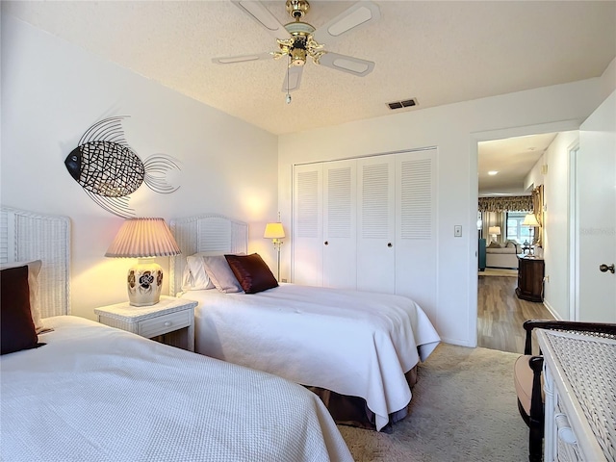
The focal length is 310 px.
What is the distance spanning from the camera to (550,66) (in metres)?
2.52

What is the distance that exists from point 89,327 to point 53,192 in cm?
102

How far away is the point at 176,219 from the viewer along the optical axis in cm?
298

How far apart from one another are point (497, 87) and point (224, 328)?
3222 mm

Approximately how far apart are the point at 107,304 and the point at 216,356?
0.94 metres

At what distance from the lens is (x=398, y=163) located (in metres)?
3.63

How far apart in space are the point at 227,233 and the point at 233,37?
6.49 ft

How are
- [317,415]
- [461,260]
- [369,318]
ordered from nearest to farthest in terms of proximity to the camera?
[317,415], [369,318], [461,260]

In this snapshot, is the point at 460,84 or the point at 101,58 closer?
the point at 101,58

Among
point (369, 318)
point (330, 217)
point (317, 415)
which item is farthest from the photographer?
point (330, 217)

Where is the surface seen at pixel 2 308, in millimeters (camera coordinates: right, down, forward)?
(-1374, 348, 1406)

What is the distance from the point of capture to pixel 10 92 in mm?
1934

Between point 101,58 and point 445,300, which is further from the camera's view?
point 445,300

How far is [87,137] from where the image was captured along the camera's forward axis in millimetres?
2307

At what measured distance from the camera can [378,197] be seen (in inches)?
149

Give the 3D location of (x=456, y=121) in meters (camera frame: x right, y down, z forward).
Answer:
(1.57, -1.15, 3.29)

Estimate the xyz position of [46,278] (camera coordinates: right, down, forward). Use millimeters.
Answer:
(-1719, 313, 2057)

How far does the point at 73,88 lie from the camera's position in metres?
2.24

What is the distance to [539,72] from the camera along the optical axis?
2611mm

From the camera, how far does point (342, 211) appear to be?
4035 mm

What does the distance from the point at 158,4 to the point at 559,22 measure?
8.08ft

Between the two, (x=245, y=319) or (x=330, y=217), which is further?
(x=330, y=217)

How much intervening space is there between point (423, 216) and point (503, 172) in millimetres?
4572
